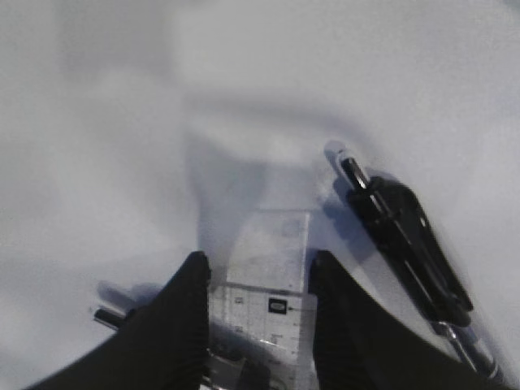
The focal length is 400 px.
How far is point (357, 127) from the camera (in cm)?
10.6
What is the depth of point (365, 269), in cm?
12.0
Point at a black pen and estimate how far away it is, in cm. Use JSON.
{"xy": [388, 210], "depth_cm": 10.3}
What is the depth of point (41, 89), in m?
0.112
